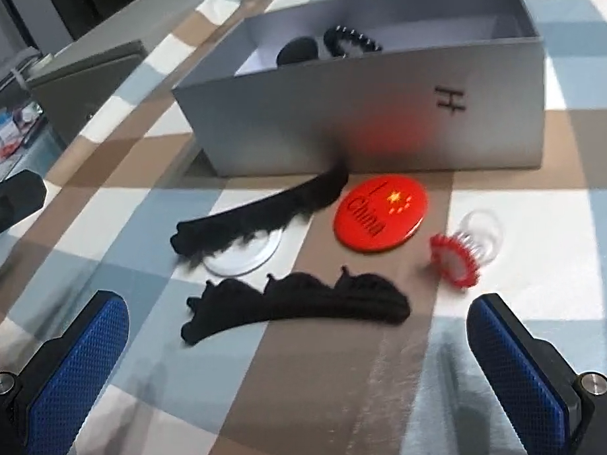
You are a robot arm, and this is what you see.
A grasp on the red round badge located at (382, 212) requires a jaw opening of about 41 millimeters.
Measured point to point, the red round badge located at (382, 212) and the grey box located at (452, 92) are 59 millimeters apart.
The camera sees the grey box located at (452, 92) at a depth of 158 millimeters.
